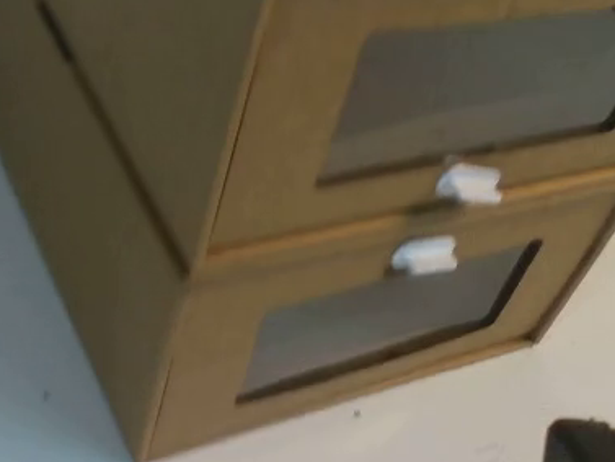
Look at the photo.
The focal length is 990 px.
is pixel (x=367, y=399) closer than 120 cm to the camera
Yes
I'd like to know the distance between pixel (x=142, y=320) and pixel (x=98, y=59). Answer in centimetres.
About 10.0 cm.
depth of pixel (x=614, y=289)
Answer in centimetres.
The depth is 58.5 cm.
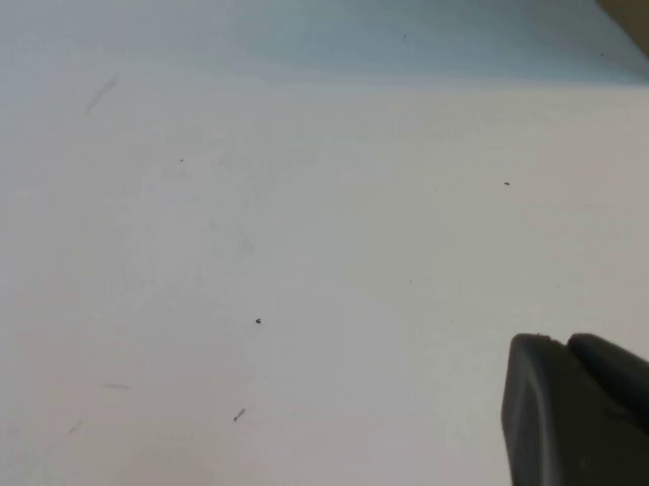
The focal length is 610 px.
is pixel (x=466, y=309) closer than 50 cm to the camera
Yes
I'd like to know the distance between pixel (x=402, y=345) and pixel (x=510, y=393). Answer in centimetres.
About 14.9 cm.
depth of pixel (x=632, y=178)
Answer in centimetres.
The depth is 32.8 cm.
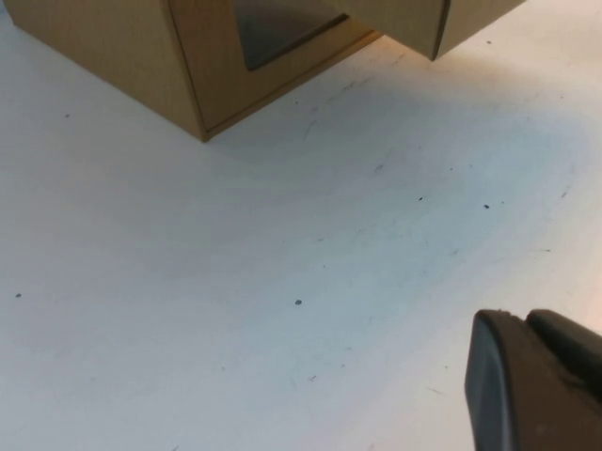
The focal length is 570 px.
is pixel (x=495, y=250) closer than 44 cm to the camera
Yes
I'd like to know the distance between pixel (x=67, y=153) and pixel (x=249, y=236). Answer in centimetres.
About 14.6 cm.
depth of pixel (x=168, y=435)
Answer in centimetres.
The depth is 22.7 cm.
